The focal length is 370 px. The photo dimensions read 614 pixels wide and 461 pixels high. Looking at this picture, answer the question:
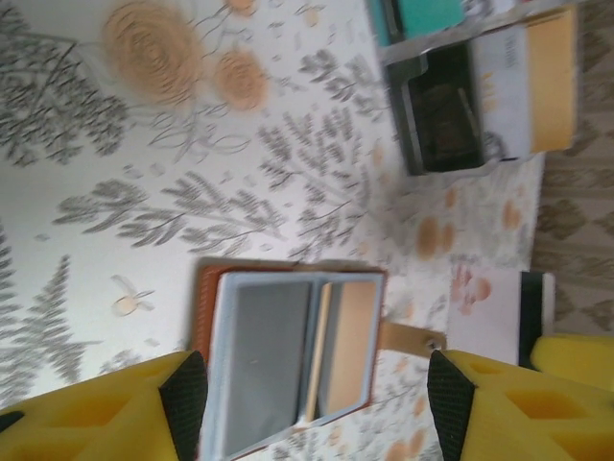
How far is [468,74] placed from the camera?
24.1cm

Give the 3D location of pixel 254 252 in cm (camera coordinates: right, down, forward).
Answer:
(-3.0, 1.1, 19.9)

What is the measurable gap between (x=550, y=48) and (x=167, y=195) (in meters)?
0.26

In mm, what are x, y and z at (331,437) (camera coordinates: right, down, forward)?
(15, 146, 263)

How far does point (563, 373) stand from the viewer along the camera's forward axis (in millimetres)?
178

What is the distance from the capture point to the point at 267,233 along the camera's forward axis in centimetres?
20.3

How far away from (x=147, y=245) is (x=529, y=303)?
189mm

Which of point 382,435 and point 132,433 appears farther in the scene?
point 382,435

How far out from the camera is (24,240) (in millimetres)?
127

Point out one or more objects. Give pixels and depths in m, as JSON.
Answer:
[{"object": "card", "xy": [484, 312], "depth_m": 0.195}]

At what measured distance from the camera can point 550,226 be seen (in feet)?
2.06

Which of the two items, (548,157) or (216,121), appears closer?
(216,121)

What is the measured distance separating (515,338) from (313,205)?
0.13 metres

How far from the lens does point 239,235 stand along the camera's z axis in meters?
0.19

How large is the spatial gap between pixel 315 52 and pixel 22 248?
0.17m

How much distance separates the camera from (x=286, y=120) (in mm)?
205

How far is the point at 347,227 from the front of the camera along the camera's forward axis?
0.25 m

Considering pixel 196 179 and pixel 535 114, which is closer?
pixel 196 179
